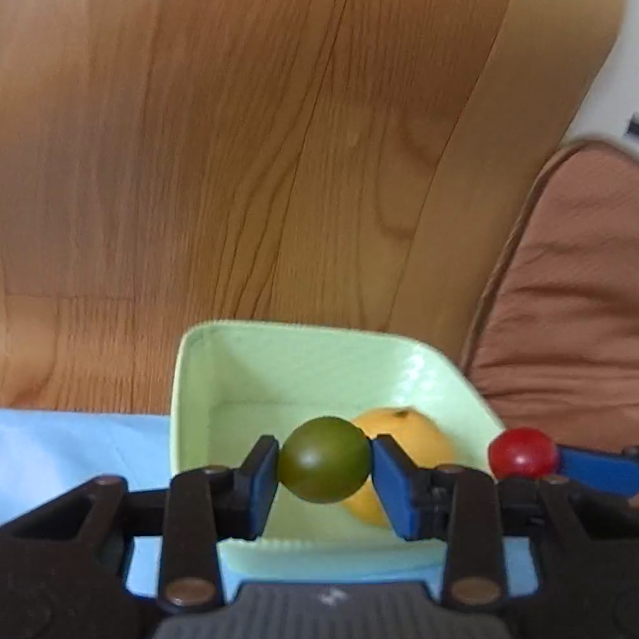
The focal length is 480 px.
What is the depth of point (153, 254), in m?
0.272
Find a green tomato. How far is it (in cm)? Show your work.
Location: (325, 457)
Opposite edges: (324, 417), (324, 503)
Apparent span = 503 - 417 = 86 px
Real span ≈ 2.7 cm
Distance from the camera = focal length · real span / apparent span = 480 · 2.7 / 86 = 15.1 cm
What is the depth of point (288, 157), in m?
0.256
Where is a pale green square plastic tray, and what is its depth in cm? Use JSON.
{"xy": [246, 379], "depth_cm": 29.4}
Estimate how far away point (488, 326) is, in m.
0.354
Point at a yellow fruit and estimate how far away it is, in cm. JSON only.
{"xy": [411, 428], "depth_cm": 22.3}
